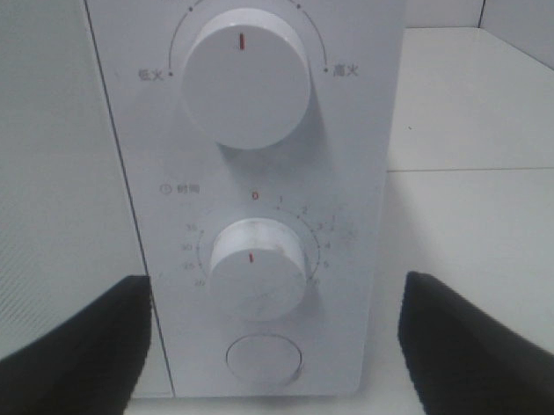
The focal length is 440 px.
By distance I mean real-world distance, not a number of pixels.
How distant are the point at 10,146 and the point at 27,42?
0.04 meters

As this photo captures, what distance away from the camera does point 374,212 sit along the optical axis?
163 mm

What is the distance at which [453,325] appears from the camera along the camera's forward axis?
3.66 inches

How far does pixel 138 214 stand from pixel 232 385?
0.10 m

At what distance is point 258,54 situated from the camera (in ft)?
0.38

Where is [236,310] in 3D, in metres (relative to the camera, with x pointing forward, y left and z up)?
(0.167, 0.015, -0.039)

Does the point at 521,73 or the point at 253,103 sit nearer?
the point at 253,103

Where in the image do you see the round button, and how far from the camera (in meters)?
(263, 359), 0.207 meters

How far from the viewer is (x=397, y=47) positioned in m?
0.13

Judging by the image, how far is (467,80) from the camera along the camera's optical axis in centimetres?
64.2

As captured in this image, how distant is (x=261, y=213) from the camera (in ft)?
0.53

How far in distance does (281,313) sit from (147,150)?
0.08m

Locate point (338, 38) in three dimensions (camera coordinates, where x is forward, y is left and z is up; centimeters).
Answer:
(12.9, -1.8, 5.0)

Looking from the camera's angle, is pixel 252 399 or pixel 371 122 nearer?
pixel 371 122

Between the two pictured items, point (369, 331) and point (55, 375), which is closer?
point (55, 375)

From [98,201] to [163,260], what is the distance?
0.03 m

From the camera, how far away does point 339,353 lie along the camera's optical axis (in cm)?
20.6

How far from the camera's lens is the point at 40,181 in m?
0.16
